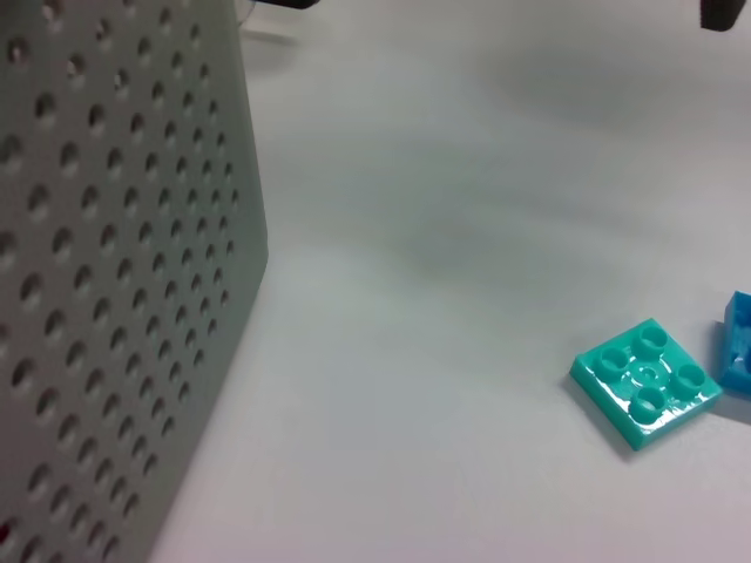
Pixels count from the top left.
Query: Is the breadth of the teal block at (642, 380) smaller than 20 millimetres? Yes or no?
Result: no
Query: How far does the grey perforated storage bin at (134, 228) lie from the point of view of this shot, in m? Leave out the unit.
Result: 0.146
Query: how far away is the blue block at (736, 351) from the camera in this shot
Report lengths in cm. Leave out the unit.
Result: 22.5
